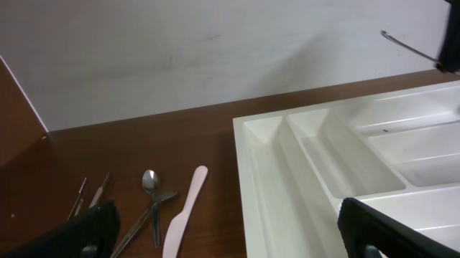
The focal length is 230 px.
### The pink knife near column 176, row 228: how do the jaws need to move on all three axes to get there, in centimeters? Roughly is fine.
left by 7cm, down by 18cm and forward by 14cm

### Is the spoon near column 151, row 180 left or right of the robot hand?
left

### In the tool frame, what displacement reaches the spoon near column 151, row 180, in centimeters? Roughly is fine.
left by 13cm, down by 16cm and forward by 22cm

